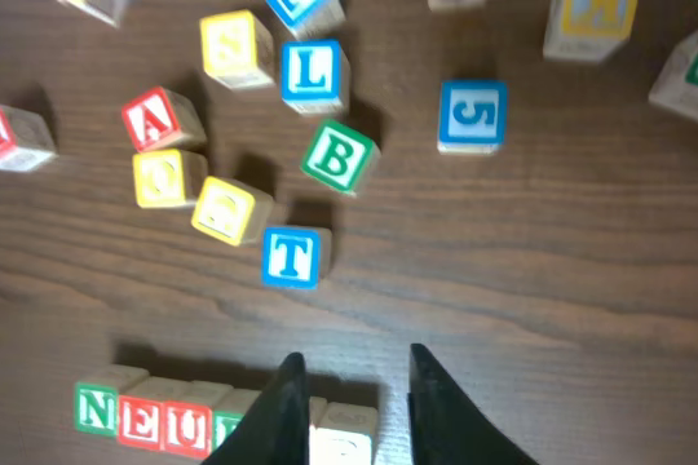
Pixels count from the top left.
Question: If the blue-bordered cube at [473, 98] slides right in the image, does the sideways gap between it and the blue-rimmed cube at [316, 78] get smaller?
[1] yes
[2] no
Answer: [2] no

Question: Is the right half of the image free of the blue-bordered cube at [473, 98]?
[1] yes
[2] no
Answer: [2] no

